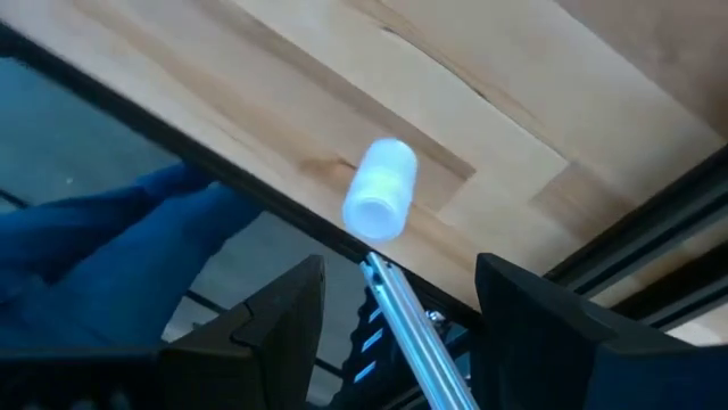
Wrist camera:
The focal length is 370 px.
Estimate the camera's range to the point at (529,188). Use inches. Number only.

8.8

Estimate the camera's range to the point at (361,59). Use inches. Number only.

7.9

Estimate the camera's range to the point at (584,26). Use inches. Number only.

6.7

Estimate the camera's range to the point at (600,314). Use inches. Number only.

2.7

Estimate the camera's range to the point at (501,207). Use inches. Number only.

9.2

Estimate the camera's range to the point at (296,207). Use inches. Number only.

10.4

